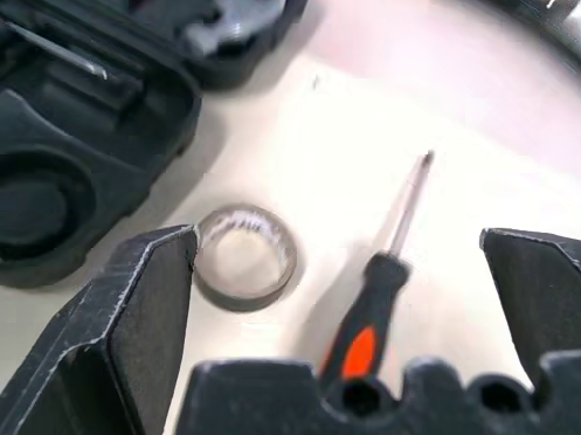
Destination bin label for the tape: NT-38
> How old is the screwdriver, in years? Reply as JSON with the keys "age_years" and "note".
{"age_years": null, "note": "The photo can't show how old the screwdriver is."}
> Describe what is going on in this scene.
A dark gripper is over a pale surface where a screwdriver with a black and orange handle and a ring-shaped roll of tape are lying. An open black case with molded recesses is at the upper left. The picture is rather blurry, and part of the background looks pinkish.
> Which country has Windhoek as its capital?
Namibia
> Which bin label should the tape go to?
NT-38
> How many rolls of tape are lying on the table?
One roll
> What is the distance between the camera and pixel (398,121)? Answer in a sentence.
Pixel (398,121) sits about 27.6 cm away.
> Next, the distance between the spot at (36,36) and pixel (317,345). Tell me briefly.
Straight line: 21.0 cm.
